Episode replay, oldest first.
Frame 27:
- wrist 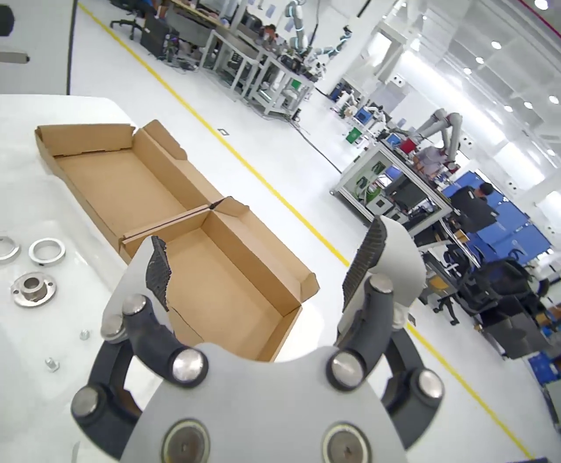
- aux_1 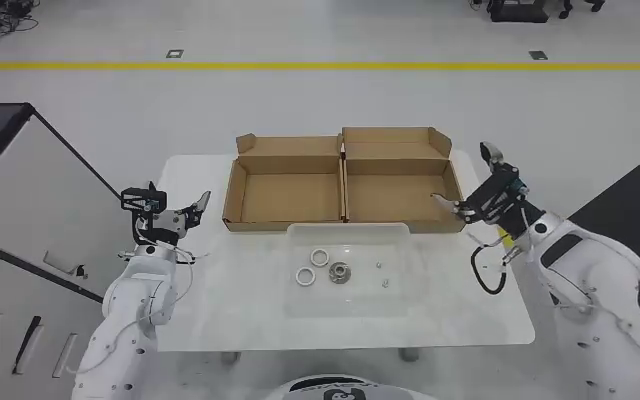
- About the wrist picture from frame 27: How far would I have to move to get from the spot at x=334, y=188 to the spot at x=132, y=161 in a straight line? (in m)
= 2.90
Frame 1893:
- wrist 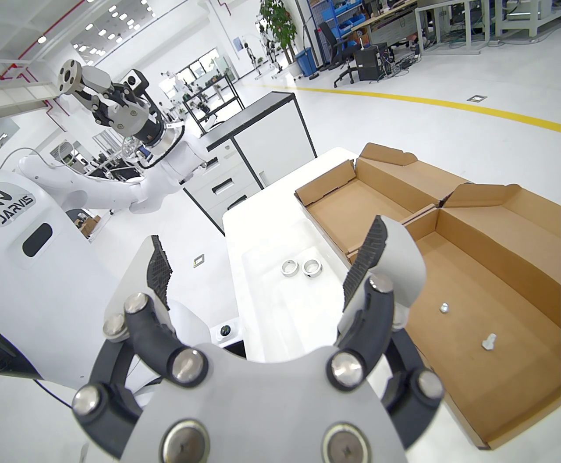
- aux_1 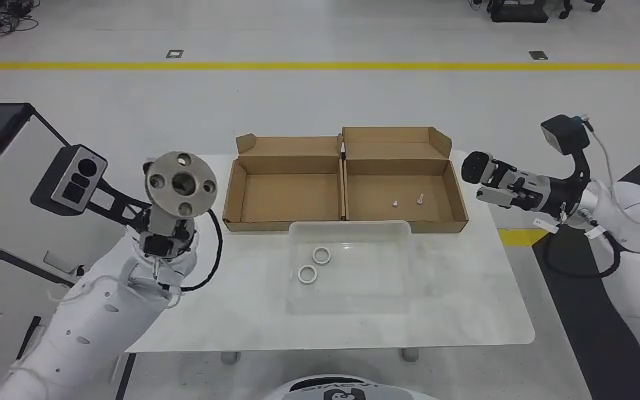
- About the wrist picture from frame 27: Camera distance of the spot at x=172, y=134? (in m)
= 1.94
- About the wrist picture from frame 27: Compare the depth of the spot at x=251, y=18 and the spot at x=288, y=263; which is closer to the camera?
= spot at x=288, y=263
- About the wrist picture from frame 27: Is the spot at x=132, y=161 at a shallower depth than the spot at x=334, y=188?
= Yes
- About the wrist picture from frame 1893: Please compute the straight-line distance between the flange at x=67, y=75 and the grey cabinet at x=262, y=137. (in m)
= 0.81
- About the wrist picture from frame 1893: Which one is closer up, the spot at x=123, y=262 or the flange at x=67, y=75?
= flange at x=67, y=75
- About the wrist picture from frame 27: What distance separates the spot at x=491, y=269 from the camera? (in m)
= 2.23
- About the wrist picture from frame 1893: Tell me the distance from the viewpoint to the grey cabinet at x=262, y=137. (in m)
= 1.04
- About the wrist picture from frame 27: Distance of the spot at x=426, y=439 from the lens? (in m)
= 1.31
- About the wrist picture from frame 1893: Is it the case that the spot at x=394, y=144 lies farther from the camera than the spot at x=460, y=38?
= No
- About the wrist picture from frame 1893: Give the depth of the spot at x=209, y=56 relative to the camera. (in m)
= 5.04
